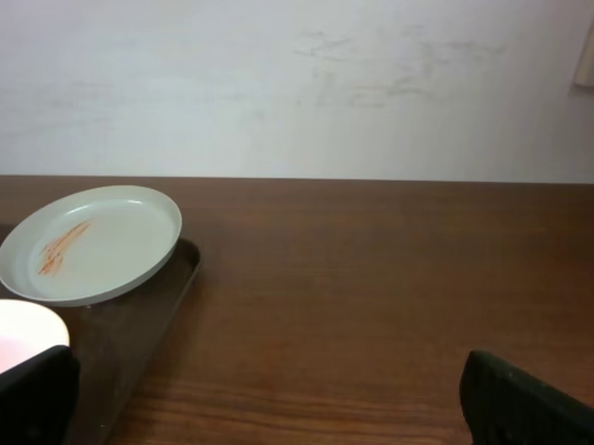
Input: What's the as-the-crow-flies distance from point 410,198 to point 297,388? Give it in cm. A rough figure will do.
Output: Roughly 35cm.
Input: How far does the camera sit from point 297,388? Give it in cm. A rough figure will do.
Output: It's about 29cm away.
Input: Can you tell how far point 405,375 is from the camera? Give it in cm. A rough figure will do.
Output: 30cm, roughly.
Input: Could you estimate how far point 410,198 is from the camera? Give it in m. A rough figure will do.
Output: The depth is 0.57m.
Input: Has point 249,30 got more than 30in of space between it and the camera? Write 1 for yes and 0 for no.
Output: 0
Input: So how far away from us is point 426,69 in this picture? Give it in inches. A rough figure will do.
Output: Point 426,69 sits about 21in away.
